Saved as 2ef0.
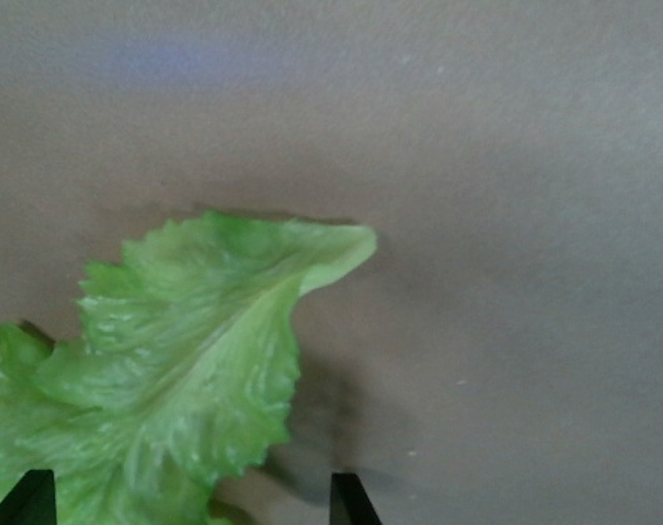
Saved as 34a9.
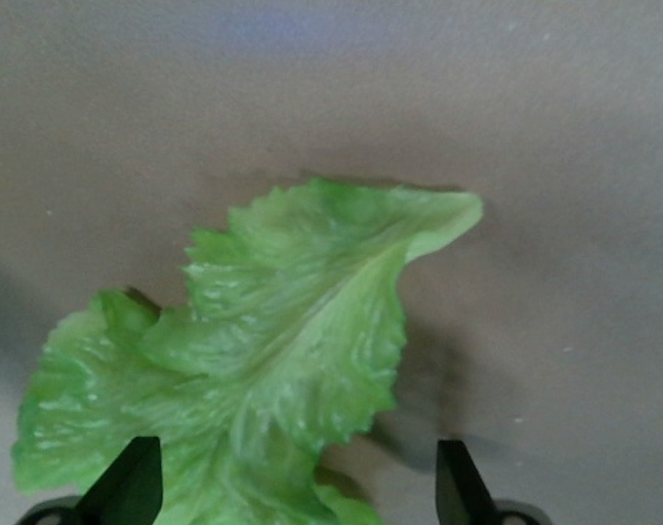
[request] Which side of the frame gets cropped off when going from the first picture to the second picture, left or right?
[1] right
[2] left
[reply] 1
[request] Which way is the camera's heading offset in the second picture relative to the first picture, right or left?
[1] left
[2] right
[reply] 1
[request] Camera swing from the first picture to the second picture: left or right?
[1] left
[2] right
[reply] 1
